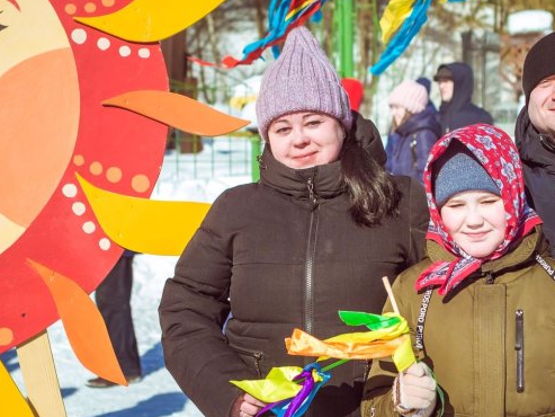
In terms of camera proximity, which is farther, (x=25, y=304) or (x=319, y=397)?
(x=25, y=304)

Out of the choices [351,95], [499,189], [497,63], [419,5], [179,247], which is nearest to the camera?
[499,189]

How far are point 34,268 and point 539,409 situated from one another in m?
1.21

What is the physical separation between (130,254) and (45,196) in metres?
3.33

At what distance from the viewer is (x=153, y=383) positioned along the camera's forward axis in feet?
18.4

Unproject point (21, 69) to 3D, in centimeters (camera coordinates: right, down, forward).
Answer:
(-59, -32, 227)

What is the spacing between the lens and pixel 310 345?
157 centimetres

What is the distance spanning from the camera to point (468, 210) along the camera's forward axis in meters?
1.71

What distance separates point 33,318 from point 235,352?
0.62 metres

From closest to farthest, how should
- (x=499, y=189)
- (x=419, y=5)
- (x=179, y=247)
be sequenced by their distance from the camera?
(x=499, y=189) < (x=179, y=247) < (x=419, y=5)

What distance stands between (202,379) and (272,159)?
17.6 inches

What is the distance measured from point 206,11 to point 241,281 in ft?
2.38

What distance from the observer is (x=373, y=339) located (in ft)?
5.09

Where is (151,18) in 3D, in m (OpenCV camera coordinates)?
(-0.29, -0.44, 2.26)

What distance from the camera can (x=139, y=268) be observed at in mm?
8421

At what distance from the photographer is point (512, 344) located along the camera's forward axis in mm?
1692

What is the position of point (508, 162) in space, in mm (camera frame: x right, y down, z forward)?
(417, -82, 1733)

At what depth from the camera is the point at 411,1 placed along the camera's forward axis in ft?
9.68

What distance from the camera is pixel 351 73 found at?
8919mm

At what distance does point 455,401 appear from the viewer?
5.65 ft

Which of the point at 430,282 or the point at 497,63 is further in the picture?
the point at 497,63

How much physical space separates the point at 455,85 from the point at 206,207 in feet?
14.4

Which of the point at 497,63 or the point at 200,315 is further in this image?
the point at 497,63
